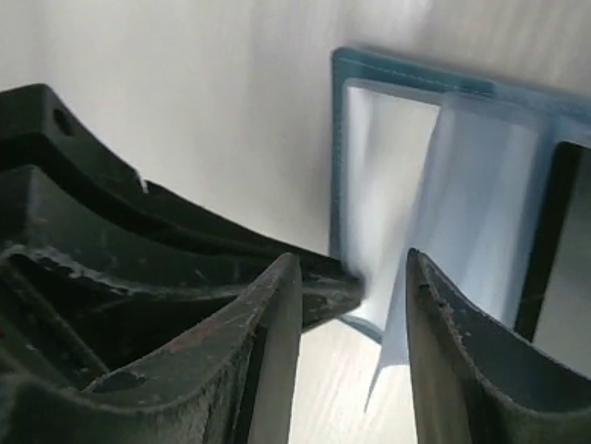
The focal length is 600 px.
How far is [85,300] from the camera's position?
14.8 centimetres

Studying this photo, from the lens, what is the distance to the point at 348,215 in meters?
0.21

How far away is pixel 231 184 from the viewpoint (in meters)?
0.27

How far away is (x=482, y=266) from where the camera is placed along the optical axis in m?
0.17

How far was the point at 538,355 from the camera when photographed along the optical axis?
0.08 meters

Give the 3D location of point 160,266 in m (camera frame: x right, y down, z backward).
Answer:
(-0.034, 0.011, -0.159)

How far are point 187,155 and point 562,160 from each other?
185 millimetres

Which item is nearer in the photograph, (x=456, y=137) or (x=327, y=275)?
(x=456, y=137)

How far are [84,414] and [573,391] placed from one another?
5.2 cm

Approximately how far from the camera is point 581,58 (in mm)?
138

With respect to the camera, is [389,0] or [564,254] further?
[389,0]

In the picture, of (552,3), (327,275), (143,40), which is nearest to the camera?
(552,3)

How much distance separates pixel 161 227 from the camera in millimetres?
172

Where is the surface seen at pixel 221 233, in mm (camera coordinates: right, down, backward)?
(-22, 3, -185)

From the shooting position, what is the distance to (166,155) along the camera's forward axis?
0.30 meters

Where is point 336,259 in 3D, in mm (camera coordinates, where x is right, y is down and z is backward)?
(15, 13, -216)

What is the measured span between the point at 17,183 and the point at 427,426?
0.316 ft

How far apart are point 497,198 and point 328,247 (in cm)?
8.5

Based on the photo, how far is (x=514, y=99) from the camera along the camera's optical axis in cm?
15.5

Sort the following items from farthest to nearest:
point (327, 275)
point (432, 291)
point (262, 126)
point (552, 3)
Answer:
point (262, 126)
point (327, 275)
point (552, 3)
point (432, 291)

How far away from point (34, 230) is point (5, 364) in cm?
3.5

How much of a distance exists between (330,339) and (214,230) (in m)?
0.09

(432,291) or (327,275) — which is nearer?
(432,291)
